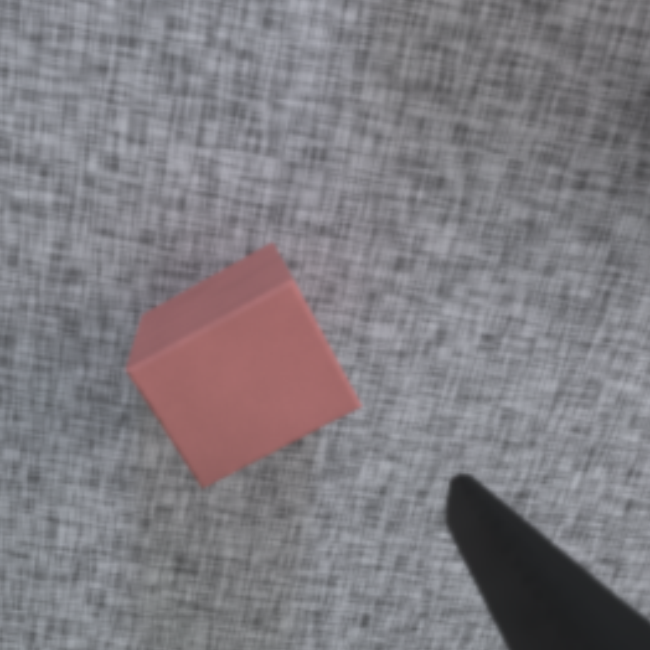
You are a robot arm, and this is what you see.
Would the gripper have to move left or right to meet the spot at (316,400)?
Right, no doubt.

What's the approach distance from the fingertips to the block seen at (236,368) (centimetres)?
About 3.9 cm.

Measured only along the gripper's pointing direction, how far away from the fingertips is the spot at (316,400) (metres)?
Still 0.040 m.

